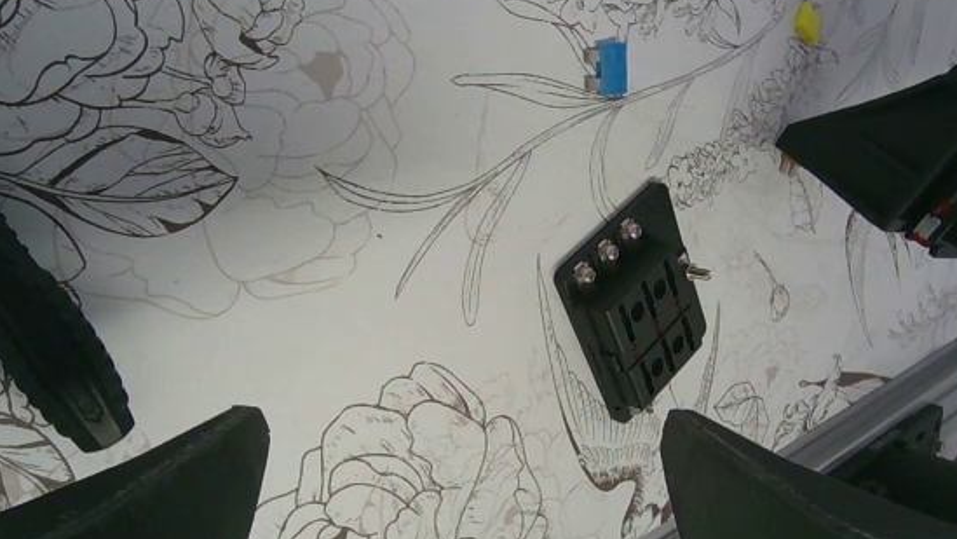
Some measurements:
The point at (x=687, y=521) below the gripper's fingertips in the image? Yes.
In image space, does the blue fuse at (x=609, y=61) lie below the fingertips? No.
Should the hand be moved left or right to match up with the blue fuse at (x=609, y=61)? The side of the gripper that the blue fuse at (x=609, y=61) is on is the right.
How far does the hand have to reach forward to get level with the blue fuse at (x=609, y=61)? Ignoring sideways offset, the blue fuse at (x=609, y=61) is ahead of the fingertips along the approach axis by 164 millimetres.
